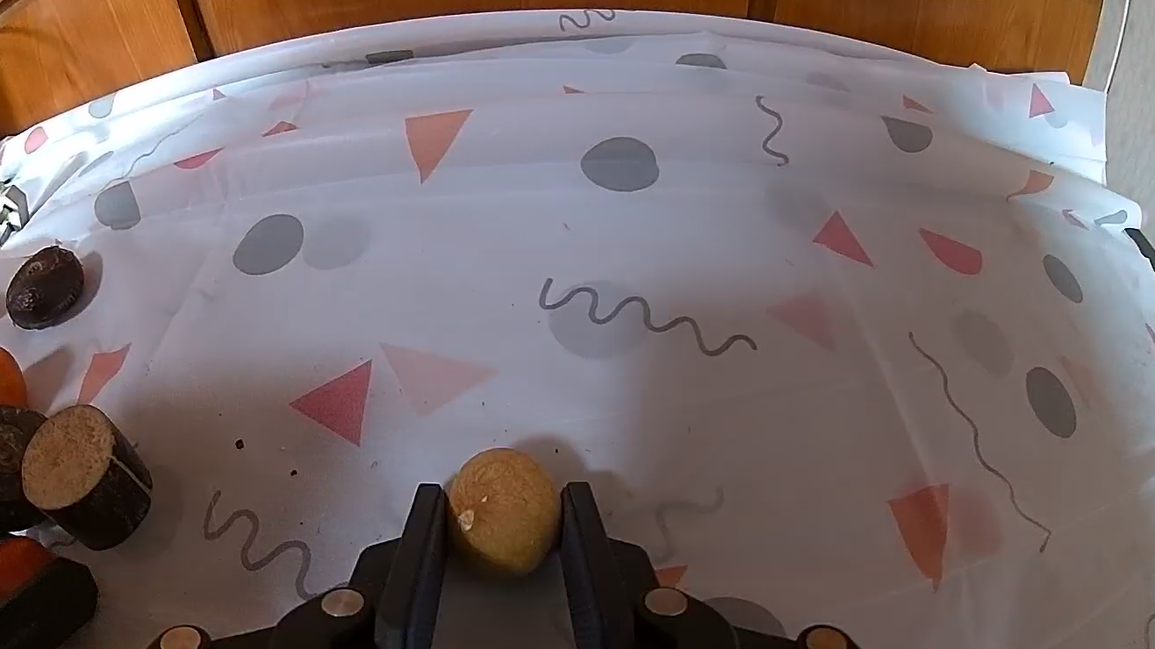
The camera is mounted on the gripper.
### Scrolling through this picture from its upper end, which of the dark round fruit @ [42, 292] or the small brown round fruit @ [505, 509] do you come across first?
The dark round fruit

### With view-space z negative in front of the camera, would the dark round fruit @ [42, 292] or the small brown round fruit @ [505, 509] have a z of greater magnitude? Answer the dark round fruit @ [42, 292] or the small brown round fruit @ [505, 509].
The dark round fruit

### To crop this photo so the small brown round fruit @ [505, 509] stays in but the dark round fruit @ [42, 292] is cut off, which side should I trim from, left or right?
Left

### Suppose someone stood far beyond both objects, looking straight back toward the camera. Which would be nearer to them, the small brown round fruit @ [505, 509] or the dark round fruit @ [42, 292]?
The dark round fruit

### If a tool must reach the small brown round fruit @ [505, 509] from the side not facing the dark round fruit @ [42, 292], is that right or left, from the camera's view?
Right

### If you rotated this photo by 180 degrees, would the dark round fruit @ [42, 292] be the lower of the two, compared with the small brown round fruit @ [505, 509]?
Yes

